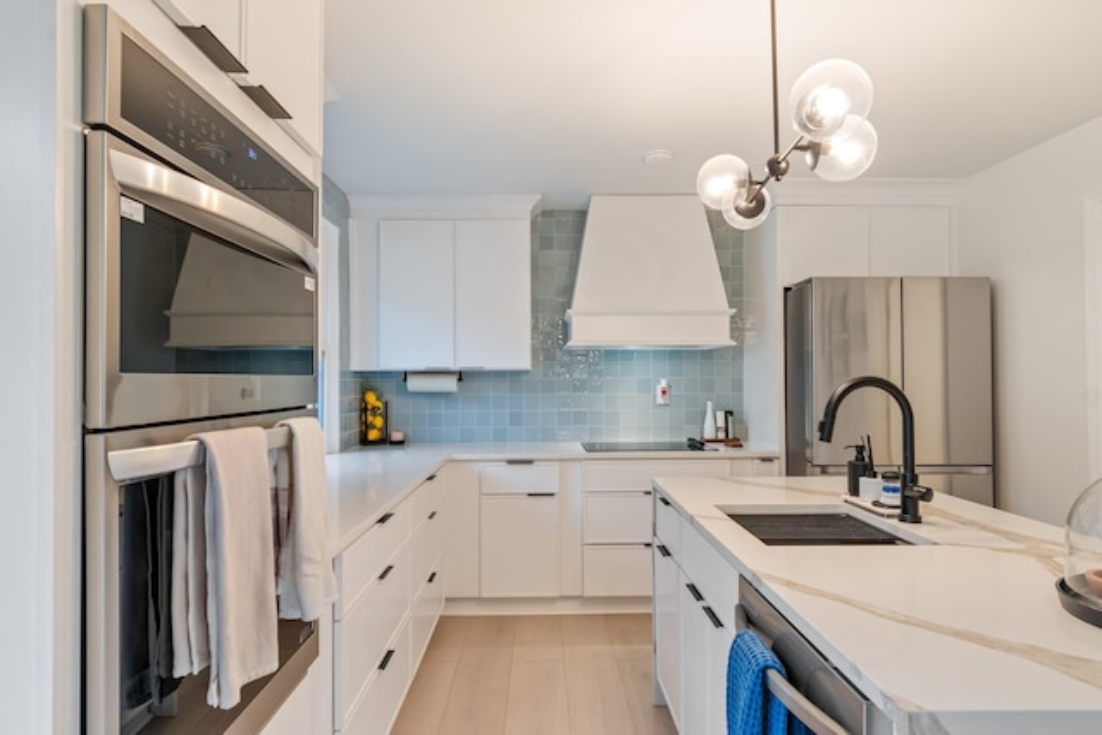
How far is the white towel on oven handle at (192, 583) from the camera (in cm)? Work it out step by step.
Endpoints: (186, 468), (190, 674)
Real size ≈ 27.1 cm
Size in the image = √((190 - 186)² + (674 - 468)²) = 206 px
Focal length ≈ 590 px
Depth = focal length × real size / size in the image = 590 × 27.1 / 206 = 77.6 cm
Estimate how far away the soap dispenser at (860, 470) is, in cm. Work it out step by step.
Endpoints: (858, 443), (858, 496)
Real size ≈ 16.1 cm
Size in the image = 496 - 443 = 53 px
Depth = focal length × real size / size in the image = 590 × 16.1 / 53 = 179.2 cm
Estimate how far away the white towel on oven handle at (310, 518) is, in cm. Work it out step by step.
Endpoints: (307, 416), (306, 621)
Real size ≈ 35.5 cm
Size in the image = √((307 - 306)² + (621 - 416)²) = 205 px
Depth = focal length × real size / size in the image = 590 × 35.5 / 205 = 102.2 cm
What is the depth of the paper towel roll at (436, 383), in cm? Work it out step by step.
Endpoints: (404, 382), (460, 382)
Real size ≈ 33.8 cm
Size in the image = 460 - 404 = 56 px
Depth = focal length × real size / size in the image = 590 × 33.8 / 56 = 356.1 cm
